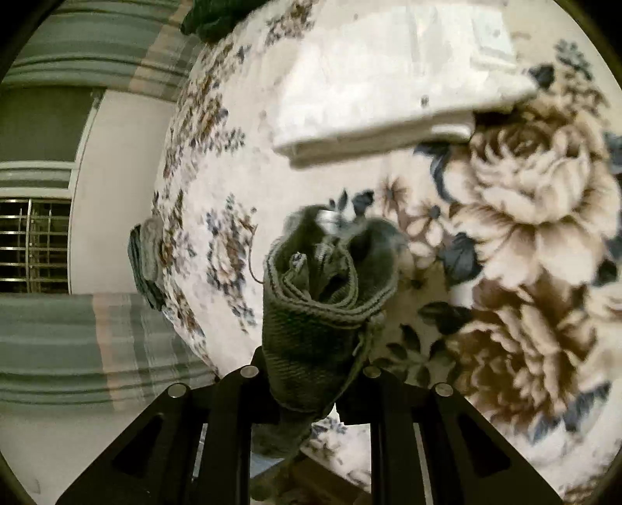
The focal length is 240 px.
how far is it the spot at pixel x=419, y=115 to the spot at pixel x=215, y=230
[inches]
19.1 in
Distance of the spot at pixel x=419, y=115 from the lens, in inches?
6.9 in
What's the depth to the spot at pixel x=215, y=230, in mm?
532 mm
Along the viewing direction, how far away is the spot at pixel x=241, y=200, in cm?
45.7 cm
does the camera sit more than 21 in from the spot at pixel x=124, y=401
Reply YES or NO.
YES
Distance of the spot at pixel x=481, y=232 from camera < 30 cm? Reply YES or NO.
YES
